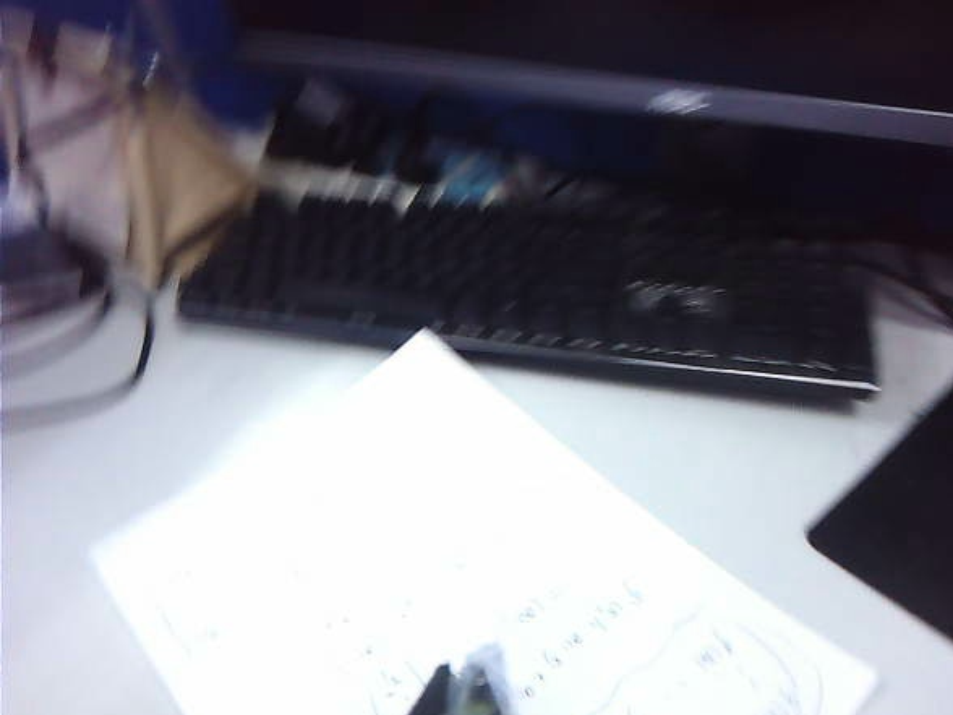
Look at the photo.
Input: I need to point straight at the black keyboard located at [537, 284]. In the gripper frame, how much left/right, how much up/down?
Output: 0.7 centimetres right, 9.7 centimetres down
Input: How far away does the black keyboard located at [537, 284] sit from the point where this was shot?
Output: approx. 44.2 centimetres
